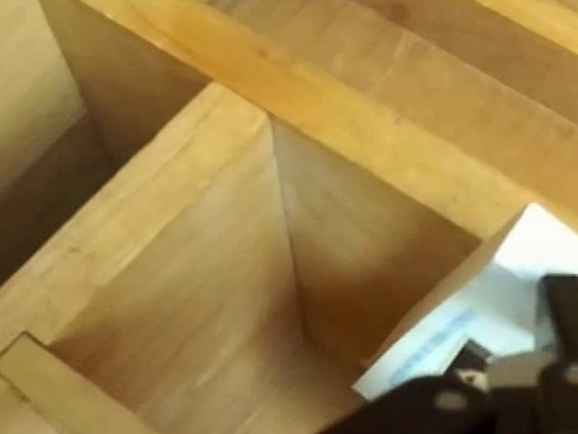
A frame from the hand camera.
Comparing point [27, 328] and point [107, 6], the smaller distance from the camera belongs to point [27, 328].
Comparing point [183, 297] with point [534, 358], the object at greater depth is point [183, 297].
Seen from the camera, point [76, 221] lies at a depth of 21.4 centimeters.
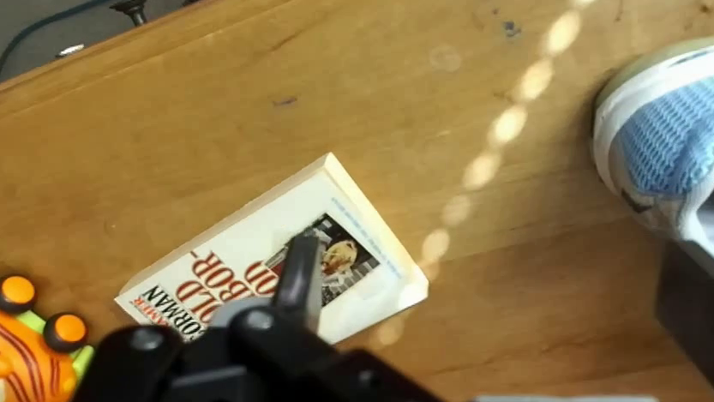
Comparing point [579, 122] and point [694, 249], the smaller distance from the camera belongs to point [694, 249].
Comparing point [63, 14] with point [462, 17], the object at greater depth is point [63, 14].
Seen from the camera, point [600, 87] lies at a depth of 32.8 centimeters.
